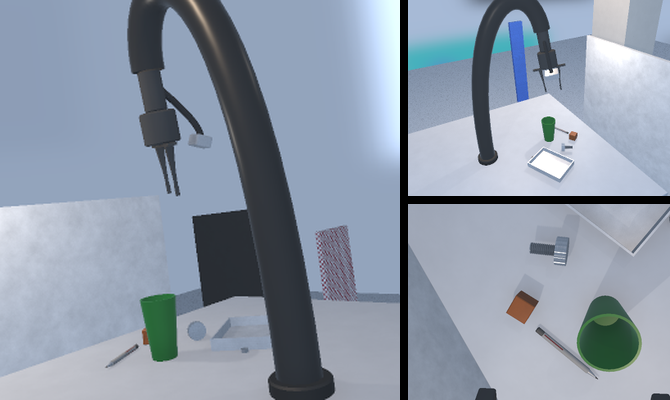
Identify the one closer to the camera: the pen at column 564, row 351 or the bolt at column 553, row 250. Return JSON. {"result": "bolt"}
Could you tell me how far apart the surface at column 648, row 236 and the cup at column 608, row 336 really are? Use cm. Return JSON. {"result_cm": 14.0}
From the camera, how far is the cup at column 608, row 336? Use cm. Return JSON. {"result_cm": 37.5}
